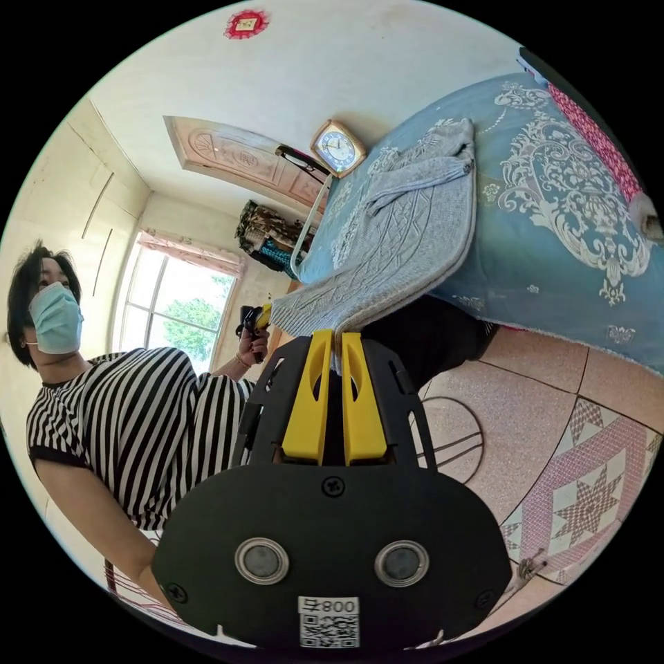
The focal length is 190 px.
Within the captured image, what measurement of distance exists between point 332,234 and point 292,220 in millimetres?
1816

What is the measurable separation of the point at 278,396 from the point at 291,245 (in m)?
2.50

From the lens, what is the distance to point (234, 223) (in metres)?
2.54

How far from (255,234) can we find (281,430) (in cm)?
260.2

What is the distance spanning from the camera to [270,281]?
3.04 m

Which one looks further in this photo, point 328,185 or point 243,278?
point 243,278

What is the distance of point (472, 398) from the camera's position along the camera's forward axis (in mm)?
618

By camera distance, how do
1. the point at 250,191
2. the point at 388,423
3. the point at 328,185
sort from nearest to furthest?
the point at 388,423 → the point at 328,185 → the point at 250,191

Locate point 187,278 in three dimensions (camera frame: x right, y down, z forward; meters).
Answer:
(-2.469, -0.972, 2.599)

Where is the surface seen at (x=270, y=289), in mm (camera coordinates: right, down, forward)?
(-1084, -789, 3080)

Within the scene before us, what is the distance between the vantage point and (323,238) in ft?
3.36

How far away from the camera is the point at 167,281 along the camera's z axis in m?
2.49

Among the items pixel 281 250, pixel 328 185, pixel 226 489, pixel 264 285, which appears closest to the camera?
pixel 226 489

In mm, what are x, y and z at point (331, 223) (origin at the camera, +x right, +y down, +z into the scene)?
(-18, -638, 988)

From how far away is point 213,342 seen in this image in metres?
3.10

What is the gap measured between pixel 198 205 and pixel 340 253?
3.17 m

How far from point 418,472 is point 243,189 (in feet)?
8.93

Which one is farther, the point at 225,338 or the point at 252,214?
the point at 225,338

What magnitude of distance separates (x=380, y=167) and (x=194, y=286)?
3.26 meters

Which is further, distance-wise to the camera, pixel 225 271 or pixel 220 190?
pixel 225 271

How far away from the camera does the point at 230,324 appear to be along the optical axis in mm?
3012

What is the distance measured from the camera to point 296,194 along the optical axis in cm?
183.2

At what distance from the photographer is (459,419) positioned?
2.086 ft
